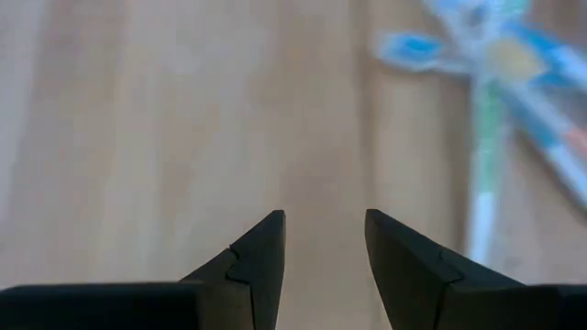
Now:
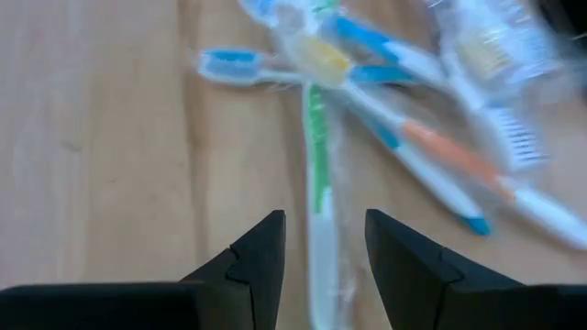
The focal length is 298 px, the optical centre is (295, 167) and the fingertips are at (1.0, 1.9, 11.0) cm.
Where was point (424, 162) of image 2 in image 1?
[575, 165]
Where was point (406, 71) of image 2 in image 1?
[567, 78]
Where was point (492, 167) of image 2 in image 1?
out of view
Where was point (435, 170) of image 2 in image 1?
[584, 173]
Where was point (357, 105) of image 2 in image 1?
[525, 106]
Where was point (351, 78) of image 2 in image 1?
[529, 81]
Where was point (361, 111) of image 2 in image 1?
[528, 111]
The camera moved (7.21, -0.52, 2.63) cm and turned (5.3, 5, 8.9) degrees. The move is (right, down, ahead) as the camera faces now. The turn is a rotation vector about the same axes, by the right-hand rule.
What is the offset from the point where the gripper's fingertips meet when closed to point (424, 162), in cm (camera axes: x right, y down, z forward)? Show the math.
In image 1: (575, 165)
Lens distortion: small
Without the rotation = (575, 165) rotated by (-5.3, -5, -8.9) degrees = (528, 153)
Shift in x = 528 - 424 = 104 px
Pixels from centre = 528 - 295 = 233 px
Depth = (focal length * move right - pixels from centre * move ahead) / shift = (298 * 7.21 - 233 * 2.63) / 104 = (2148.58 - 612.79) / 104 = 1535.79 / 104 = 14.8 cm
Right of the camera = (x - centre x) * depth / focal length = (424 - 295) * 14.8 / 298 = 6.4 cm
Down from the camera = (y - centre y) * depth / focal length = (162 - 167) * 14.8 / 298 = -0.2 cm
Offset = (right, down, depth) - fingertips = (6.4, -0.2, 14.8) - (1.0, 1.9, 11.0) = (5.4, -2.1, 3.8) cm
Between the fingers? no
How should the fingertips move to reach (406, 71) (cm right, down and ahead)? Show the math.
In image 1: (567, 78)
Lens distortion: small
Without the rotation = (567, 78) rotated by (-5.3, -5, -8.9) degrees = (503, 77)
Shift in x = 503 - 406 = 97 px
Pixels from centre = 503 - 295 = 208 px
Depth = (focal length * move right - pixels from centre * move ahead) / shift = (298 * 7.21 - 208 * 2.63) / 97 = (2148.58 - 547.04) / 97 = 1601.54 / 97 = 16.5 cm
Right of the camera = (x - centre x) * depth / focal length = (406 - 295) * 16.5 / 298 = 6.1 cm
Down from the camera = (y - centre y) * depth / focal length = (71 - 167) * 16.5 / 298 = -5.3 cm
Offset = (right, down, depth) - fingertips = (6.1, -5.3, 16.5) - (1.0, 1.9, 11.0) = (5.1, -7.2, 5.5) cm
Between the fingers? no
